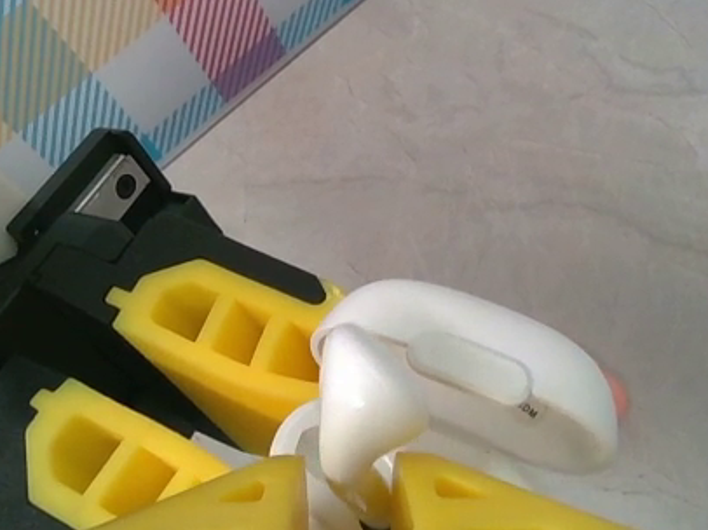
### If I'm looking through this camera, how far away is the open lid at (487, 373)?
3.6 inches

### Estimate the camera's range to the spot at (81, 319).
5.0 inches

### Figure out whether the spot at (410, 333) or the spot at (501, 136) is nearer the camera.
the spot at (410, 333)

### Depth reading at the spot at (292, 54)?
26.5 inches

### What's the distance from my viewpoint to the spot at (429, 511)?
2.9 inches

